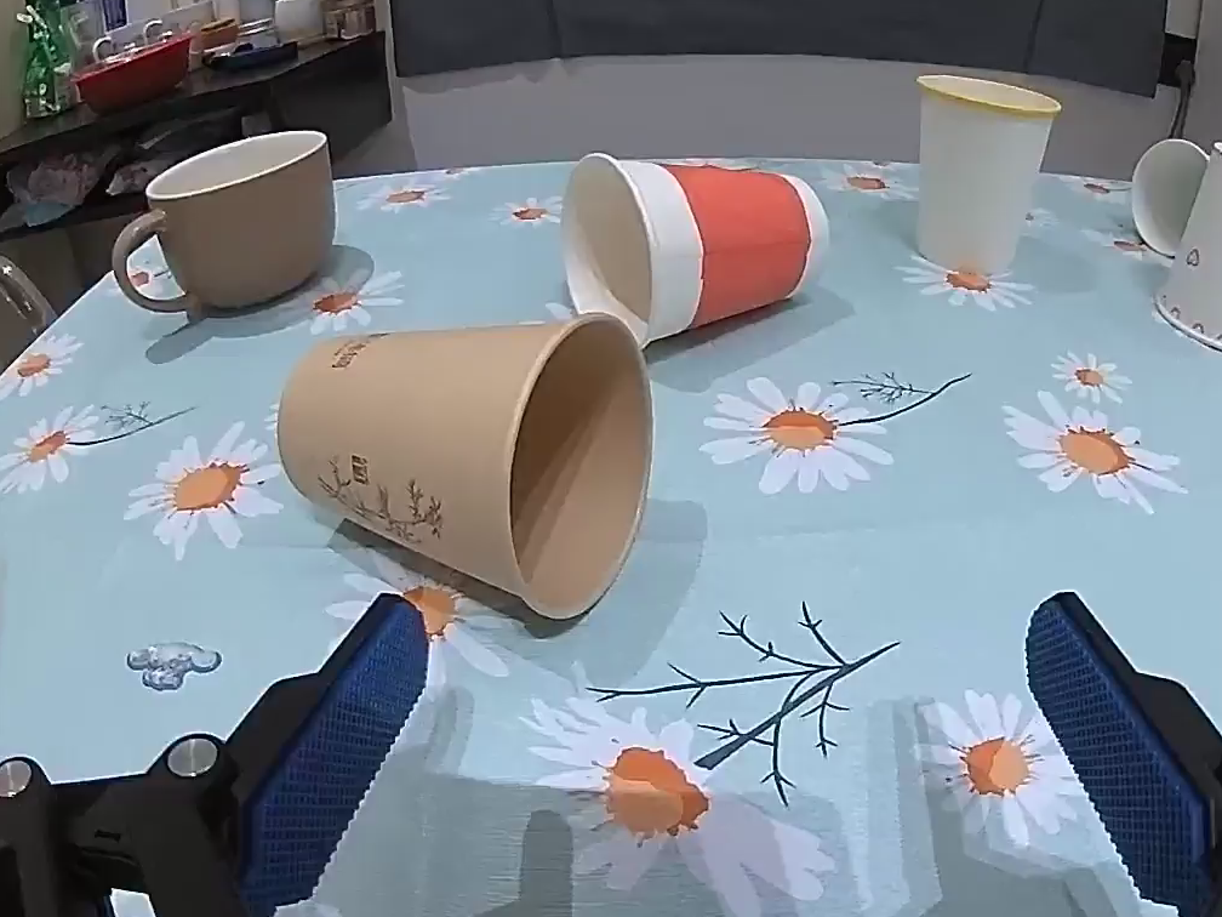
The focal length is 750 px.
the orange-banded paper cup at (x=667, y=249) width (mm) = 61
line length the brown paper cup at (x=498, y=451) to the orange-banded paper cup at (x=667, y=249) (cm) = 13
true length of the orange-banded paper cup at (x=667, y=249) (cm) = 10
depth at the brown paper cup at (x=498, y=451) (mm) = 141
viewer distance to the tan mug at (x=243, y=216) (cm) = 28
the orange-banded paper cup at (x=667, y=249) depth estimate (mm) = 249
